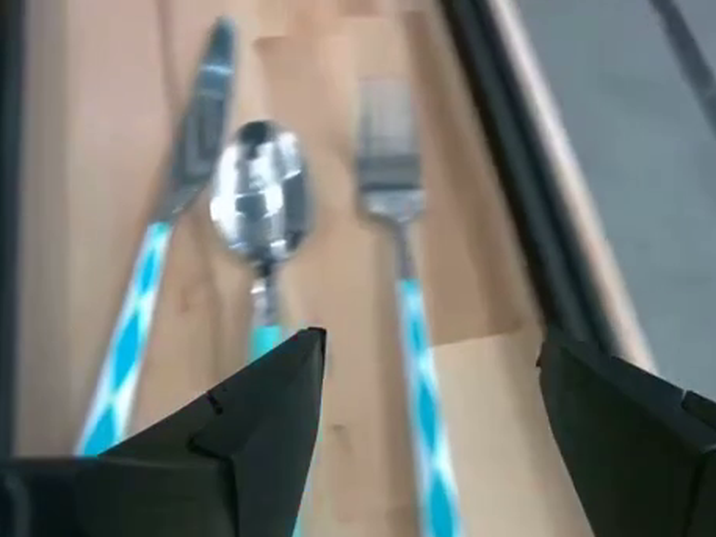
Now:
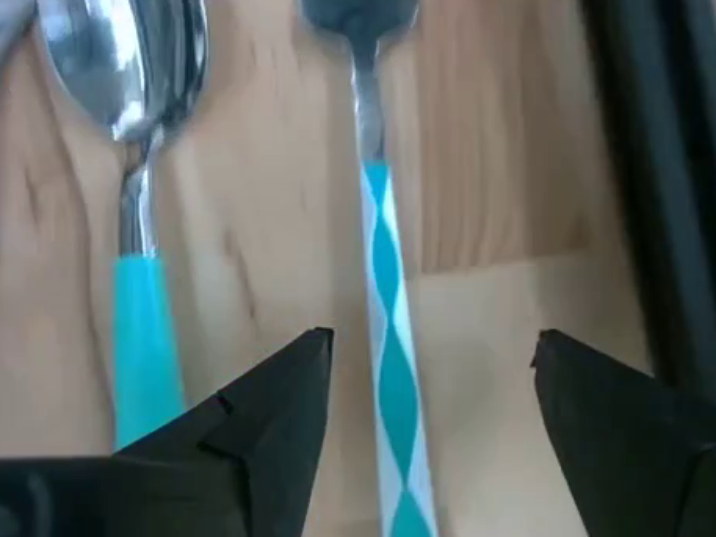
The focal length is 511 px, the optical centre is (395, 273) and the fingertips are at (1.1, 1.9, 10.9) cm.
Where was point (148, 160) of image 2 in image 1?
[266, 278]
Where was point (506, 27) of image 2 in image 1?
[469, 211]
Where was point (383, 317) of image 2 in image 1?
[414, 368]
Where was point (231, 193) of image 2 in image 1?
[316, 300]
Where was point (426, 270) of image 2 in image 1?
[438, 342]
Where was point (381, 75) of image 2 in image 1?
[405, 234]
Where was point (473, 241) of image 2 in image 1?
[462, 326]
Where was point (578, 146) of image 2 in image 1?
[512, 272]
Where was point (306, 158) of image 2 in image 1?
[363, 280]
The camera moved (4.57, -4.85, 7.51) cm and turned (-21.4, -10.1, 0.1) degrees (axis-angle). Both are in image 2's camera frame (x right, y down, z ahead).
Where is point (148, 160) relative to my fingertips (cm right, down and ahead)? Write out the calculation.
Same point in image 1: (266, 278)
Lens distortion: small
Corrected for the turn = (266, 278) rotated by (21.4, 10.1, -0.1) degrees = (354, 81)
Shift in x = 354 - 148 = 206 px
Pixels from centre = 354 - 395 = -41 px
Depth = (focal length × move right - pixels from centre × move ahead) / shift = (511 × 4.57 - (-41) × 7.51) / 206 = (2335.27 - (-307.91)) / 206 = 2643.18 / 206 = 12.8 cm
Right of the camera = (x - centre x) × depth / focal length = (148 - 395) × 12.8 / 511 = -6.2 cm
Down from the camera = (y - centre y) × depth / focal length = (160 - 273) × 12.8 / 511 = -2.8 cm
Offset = (right, down, depth) - fingertips = (-6.2, -2.8, 12.8) - (1.1, 1.9, 10.9) = (-7.3, -4.7, 1.9) cm
Between the fingers? no
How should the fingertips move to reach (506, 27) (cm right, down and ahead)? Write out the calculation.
Same point in image 1: (469, 211)
Lens distortion: small
Corrected for the turn = (469, 211) rotated by (21.4, 10.1, -0.1) degrees = (582, -12)
Shift in x = 582 - 506 = 76 px
Pixels from centre = 582 - 395 = 187 px
Depth = (focal length × move right - pixels from centre × move ahead) / shift = (511 × 4.57 - 187 × 7.51) / 76 = (2335.27 - 1404.37) / 76 = 930.9 / 76 = 12.2 cm
Right of the camera = (x - centre x) × depth / focal length = (506 - 395) × 12.2 / 511 = 2.7 cm
Down from the camera = (y - centre y) × depth / focal length = (27 - 273) × 12.2 / 511 = -5.9 cm
Offset = (right, down, depth) - fingertips = (2.7, -5.9, 12.2) - (1.1, 1.9, 10.9) = (1.6, -7.8, 1.3) cm
Between the fingers? no
